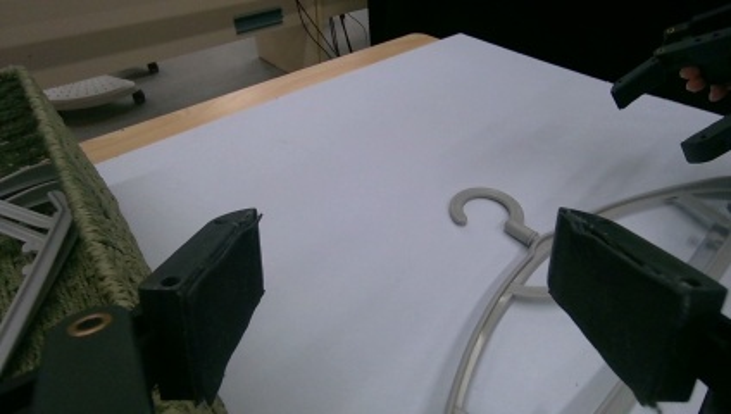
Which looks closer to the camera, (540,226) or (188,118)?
(540,226)

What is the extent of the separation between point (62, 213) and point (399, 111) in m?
0.36

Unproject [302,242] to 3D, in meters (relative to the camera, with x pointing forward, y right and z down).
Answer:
(0.312, -0.053, 0.029)

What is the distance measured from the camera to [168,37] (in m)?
1.27

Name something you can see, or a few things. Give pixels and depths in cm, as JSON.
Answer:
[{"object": "hook", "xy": [487, 211], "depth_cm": 34.0}, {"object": "basket wall", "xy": [78, 214], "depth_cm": 16.4}]

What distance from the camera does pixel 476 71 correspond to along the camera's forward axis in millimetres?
560

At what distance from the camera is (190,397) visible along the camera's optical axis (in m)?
0.07

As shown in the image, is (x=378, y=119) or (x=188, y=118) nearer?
(x=378, y=119)

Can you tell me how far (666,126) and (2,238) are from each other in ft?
2.25

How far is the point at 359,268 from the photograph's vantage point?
11.52 inches

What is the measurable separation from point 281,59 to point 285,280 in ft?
6.08

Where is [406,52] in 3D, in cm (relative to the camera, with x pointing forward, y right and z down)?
(61.5, 6.6, -25.5)

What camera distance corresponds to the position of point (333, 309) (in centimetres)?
26.5

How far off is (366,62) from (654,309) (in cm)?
60.0

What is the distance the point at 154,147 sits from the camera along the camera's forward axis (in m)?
0.41

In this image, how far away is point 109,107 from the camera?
1.65 m

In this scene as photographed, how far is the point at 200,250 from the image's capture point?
0.08m

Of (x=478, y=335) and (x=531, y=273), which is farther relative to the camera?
(x=531, y=273)
